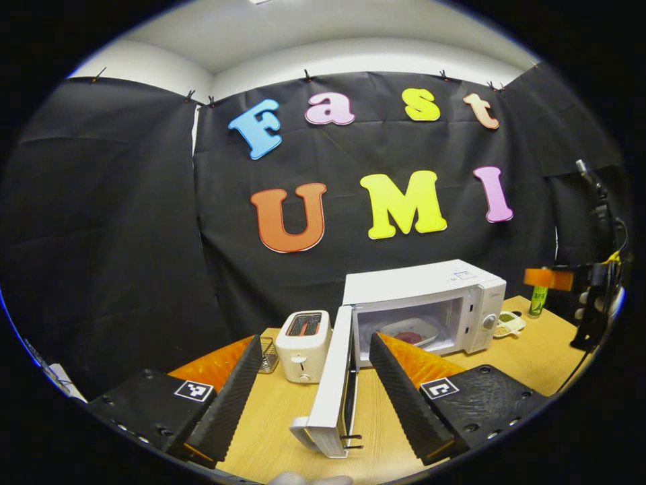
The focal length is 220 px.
Q: distance between the toaster located at (x=303, y=347) and the microwave oven located at (x=423, y=286), in meters? -> 0.303 metres or so.
Tell me the distance between the camera and the toaster located at (x=303, y=347). [meters] -> It's about 0.401 metres away.
Could you estimate how far the microwave oven located at (x=423, y=286) is from the camera, in meters? -> Close to 0.437 metres.
Estimate how far from the lens the spot at pixel (x=285, y=403) is. [meters] -> Somewhere near 0.350 metres.
How far is the spot at pixel (x=208, y=98) from me, looking through this camera, in meters? -> Around 0.748 metres.
